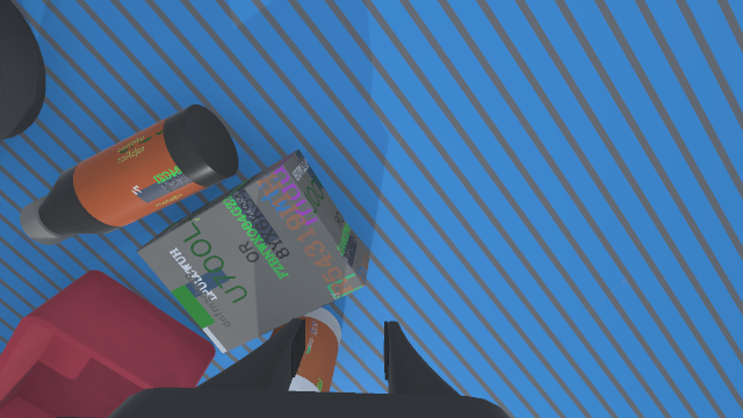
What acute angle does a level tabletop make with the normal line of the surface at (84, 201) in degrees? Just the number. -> 86
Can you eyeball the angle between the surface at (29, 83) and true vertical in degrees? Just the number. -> 0
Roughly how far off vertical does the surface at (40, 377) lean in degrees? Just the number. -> 90
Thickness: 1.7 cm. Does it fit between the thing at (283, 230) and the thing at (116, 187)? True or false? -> false
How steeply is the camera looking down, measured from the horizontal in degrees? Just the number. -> 68
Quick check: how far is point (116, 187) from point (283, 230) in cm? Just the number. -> 9.6
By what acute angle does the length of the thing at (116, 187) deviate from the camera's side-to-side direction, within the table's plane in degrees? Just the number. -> 25
